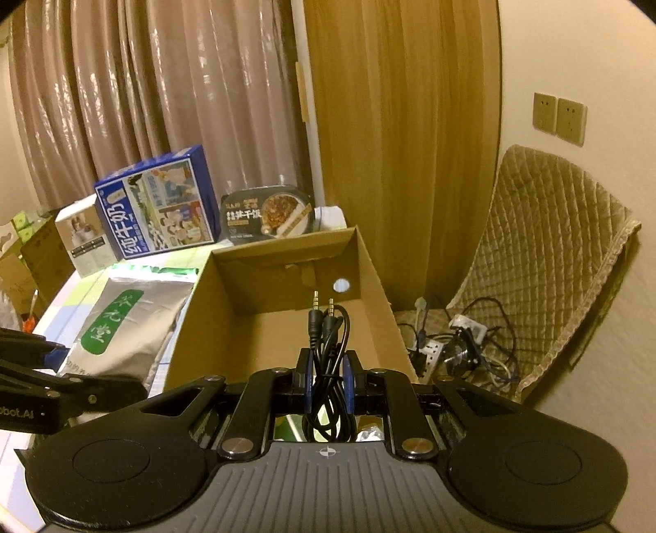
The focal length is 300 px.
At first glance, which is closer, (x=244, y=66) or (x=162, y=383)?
(x=162, y=383)

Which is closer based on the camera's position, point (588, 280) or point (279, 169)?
point (588, 280)

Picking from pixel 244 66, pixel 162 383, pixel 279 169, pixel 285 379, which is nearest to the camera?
pixel 285 379

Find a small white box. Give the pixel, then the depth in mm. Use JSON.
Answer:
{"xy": [84, 240], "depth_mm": 603}

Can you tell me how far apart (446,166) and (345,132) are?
28.8 cm

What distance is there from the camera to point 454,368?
2.205 ft

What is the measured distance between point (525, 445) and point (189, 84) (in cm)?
168.4

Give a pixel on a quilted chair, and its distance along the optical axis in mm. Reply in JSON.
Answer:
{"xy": [545, 267], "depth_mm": 519}

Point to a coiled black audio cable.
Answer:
[328, 345]

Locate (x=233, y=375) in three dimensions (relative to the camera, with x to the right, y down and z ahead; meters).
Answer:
(-0.125, 0.125, 0.393)

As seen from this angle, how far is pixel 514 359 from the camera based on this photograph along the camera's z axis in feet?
2.032

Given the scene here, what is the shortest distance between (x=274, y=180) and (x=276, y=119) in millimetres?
320

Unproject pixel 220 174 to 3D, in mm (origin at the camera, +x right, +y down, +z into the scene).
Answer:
(-542, -562, 1464)

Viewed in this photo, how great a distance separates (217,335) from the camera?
1.268ft

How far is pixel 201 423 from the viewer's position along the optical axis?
65 mm

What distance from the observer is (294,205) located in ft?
1.951

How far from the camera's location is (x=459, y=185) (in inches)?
30.25

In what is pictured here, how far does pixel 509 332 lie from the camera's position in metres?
0.652

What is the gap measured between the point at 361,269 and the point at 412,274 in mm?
548

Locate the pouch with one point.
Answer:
(123,328)

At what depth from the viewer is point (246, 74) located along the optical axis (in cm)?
116.4
